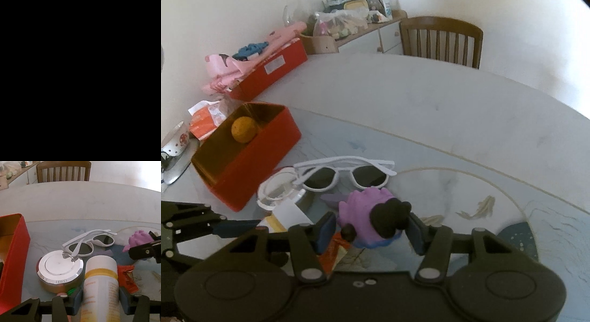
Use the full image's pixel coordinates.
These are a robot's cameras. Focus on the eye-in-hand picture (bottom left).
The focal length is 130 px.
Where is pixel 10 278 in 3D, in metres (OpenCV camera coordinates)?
(-0.102, 0.050, 0.168)

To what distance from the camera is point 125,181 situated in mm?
1132

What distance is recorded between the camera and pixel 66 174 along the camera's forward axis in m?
1.042

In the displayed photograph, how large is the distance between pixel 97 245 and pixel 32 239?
144 mm

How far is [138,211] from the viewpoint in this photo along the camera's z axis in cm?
37.6

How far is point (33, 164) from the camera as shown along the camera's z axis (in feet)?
2.849

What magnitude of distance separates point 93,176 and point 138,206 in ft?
2.828

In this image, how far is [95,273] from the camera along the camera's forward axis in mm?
144

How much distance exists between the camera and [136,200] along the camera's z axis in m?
0.431

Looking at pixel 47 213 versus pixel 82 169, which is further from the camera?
pixel 82 169

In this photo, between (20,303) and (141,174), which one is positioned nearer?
(20,303)

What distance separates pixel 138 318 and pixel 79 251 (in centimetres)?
16.4

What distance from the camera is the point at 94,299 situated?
118 millimetres

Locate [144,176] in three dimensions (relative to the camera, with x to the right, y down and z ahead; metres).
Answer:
(0.590, -0.658, 1.071)

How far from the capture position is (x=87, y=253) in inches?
8.77

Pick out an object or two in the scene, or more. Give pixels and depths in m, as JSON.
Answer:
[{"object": "red wrapper", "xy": [126, 277], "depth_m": 0.192}, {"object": "toy", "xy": [138, 239], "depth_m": 0.179}, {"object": "round silver tin", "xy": [60, 270], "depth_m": 0.190}, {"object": "wooden chair", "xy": [64, 163], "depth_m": 0.961}]

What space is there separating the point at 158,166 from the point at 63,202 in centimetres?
114.5

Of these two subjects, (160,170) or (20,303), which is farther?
(160,170)
